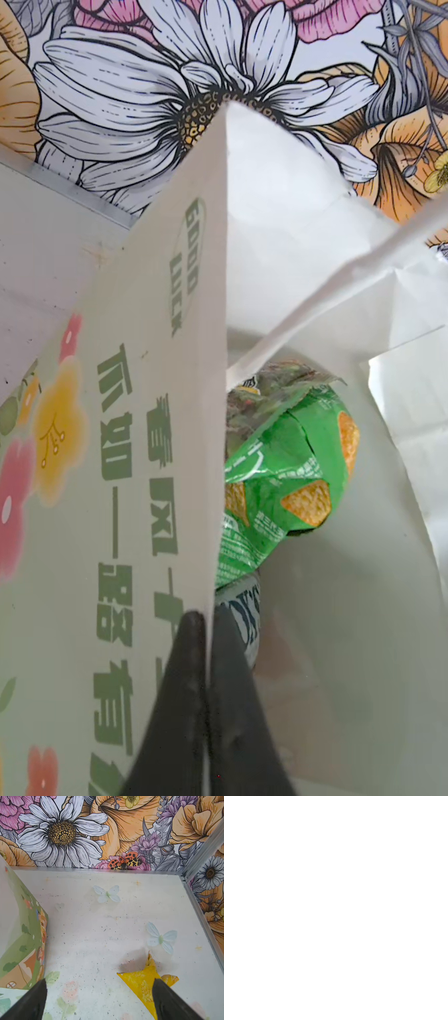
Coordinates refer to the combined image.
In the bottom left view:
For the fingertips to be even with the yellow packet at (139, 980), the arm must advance 13 cm.
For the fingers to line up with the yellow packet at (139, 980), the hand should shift 9 cm right.
